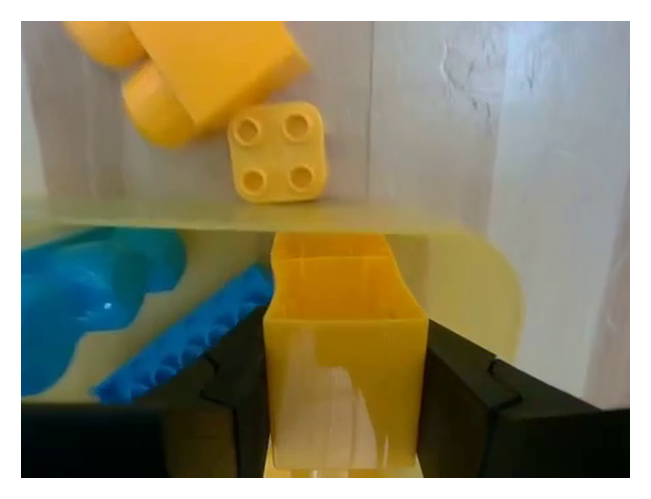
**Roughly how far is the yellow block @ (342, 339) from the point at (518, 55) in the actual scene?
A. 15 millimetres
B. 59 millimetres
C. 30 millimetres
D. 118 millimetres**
D

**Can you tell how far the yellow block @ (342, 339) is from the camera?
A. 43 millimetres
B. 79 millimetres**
B

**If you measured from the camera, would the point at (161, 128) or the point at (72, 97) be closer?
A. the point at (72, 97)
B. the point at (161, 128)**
B

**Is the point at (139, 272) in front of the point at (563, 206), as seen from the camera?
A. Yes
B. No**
A

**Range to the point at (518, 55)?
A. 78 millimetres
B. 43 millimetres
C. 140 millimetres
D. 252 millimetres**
C

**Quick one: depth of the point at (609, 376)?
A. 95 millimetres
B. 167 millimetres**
B

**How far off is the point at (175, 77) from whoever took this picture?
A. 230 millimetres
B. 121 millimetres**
B

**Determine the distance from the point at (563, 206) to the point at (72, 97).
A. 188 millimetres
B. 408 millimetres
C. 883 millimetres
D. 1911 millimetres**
A

